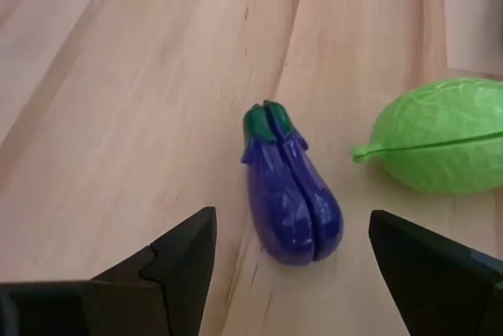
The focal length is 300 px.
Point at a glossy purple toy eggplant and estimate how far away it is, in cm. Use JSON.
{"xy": [296, 213], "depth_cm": 11.1}
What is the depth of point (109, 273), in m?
0.062
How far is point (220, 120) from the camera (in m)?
0.164
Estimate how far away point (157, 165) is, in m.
0.154
